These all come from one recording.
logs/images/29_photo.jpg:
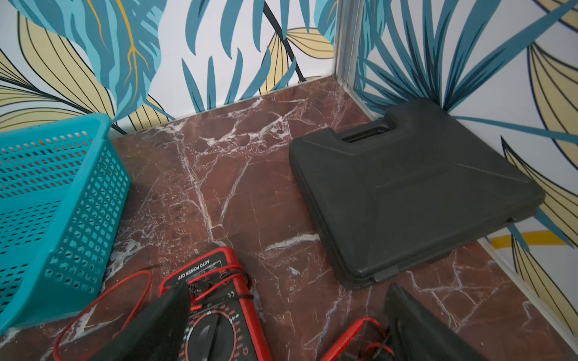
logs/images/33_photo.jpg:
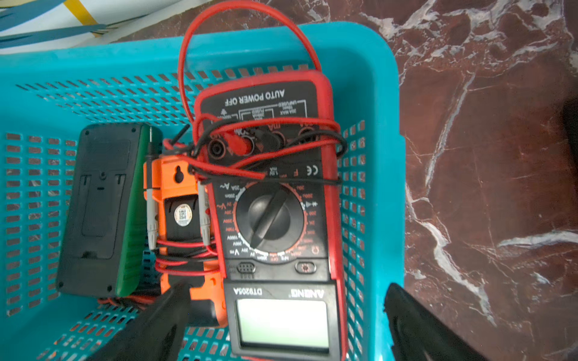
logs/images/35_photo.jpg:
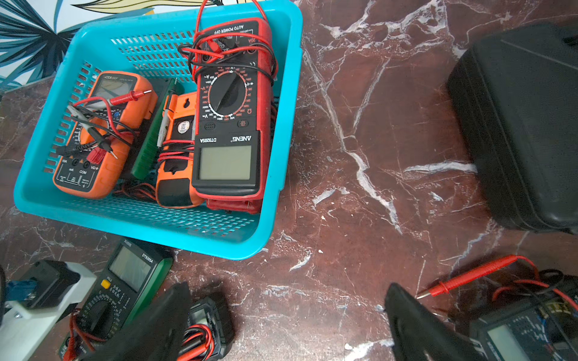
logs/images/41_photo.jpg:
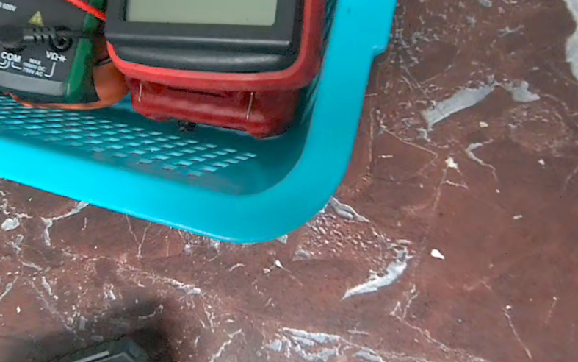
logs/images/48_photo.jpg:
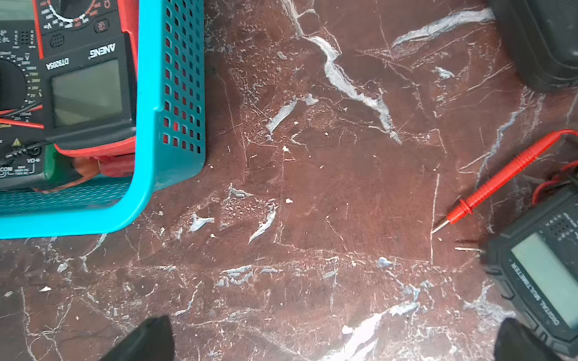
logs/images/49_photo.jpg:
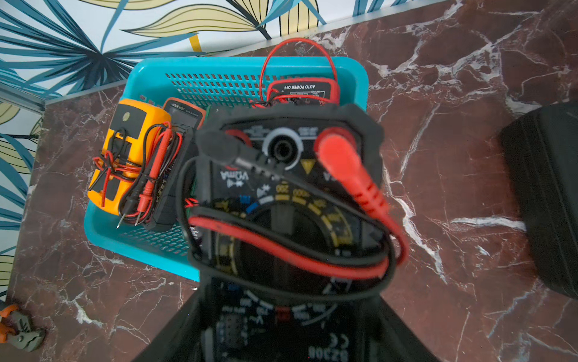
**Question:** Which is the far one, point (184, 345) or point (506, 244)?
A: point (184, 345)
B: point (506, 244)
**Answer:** B

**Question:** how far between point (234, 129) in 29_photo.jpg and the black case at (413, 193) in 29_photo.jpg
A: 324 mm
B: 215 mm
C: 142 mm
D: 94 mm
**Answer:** A

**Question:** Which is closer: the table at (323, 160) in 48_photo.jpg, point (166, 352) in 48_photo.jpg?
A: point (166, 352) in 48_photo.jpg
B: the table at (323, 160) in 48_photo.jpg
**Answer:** A

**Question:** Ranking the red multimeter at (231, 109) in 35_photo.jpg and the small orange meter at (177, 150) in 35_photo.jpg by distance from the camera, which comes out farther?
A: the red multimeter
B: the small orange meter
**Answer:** B

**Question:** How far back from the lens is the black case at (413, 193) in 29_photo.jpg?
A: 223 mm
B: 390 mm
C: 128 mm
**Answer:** A

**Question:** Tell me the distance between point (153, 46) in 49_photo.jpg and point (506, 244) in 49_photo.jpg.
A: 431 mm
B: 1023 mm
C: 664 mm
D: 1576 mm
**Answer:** C

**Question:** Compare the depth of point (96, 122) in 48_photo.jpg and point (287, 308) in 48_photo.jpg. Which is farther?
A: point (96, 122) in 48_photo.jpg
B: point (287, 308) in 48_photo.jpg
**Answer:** B

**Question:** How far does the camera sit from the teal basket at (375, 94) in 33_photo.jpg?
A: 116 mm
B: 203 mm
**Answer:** A

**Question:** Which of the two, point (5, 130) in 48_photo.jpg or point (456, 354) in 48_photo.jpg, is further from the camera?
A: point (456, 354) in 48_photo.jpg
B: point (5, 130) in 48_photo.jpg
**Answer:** B

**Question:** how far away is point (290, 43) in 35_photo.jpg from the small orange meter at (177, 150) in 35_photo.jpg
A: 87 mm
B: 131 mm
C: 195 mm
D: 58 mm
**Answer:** C

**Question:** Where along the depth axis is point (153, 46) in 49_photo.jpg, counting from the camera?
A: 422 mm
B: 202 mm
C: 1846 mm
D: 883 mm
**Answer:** A

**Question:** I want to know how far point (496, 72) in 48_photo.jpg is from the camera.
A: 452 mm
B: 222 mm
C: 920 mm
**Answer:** B

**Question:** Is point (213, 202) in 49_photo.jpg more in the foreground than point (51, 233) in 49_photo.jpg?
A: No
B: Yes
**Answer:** B

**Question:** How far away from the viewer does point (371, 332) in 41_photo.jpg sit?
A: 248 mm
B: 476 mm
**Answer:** A

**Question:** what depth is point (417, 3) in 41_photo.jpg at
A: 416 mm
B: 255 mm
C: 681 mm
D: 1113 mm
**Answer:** B

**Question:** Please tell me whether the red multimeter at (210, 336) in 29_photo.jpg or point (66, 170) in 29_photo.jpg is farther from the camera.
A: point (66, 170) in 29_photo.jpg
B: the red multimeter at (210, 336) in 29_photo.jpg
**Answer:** A

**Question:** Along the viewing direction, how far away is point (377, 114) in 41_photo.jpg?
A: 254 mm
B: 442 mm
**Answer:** A

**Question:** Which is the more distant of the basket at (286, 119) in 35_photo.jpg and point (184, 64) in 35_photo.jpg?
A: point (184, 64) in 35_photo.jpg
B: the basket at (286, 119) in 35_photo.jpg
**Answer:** A

